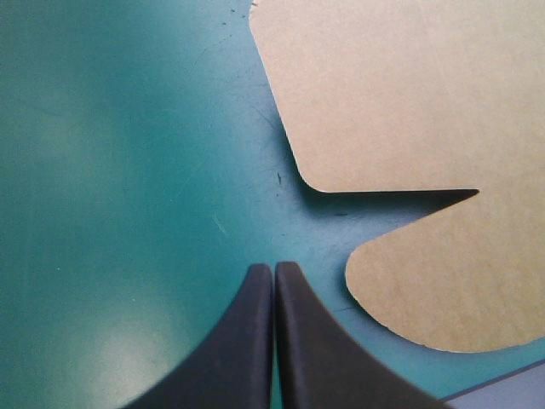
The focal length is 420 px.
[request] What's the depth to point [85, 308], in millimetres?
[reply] 295 mm.
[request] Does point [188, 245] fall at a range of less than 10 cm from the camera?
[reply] Nope.
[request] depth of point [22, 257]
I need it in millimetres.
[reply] 308 mm.
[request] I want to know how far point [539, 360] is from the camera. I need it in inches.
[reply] 10.3 in.
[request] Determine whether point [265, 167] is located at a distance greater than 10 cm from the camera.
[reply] Yep.
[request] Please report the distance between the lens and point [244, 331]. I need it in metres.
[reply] 0.082 m.
